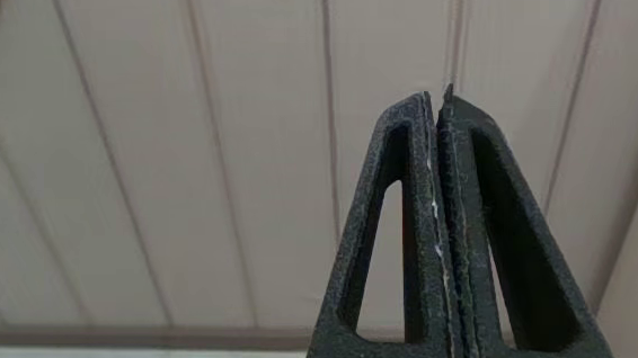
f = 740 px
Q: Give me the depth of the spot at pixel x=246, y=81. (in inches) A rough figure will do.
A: Its depth is about 29 in.
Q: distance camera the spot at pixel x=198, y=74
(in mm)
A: It's 723 mm away.
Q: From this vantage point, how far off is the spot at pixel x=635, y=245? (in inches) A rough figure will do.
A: It's about 31 in away.
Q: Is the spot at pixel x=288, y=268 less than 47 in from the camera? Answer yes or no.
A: Yes.
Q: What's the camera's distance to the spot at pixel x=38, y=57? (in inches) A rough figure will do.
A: Close to 28 in.
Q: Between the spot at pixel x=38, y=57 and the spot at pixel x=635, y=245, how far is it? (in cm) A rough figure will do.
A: approx 65 cm
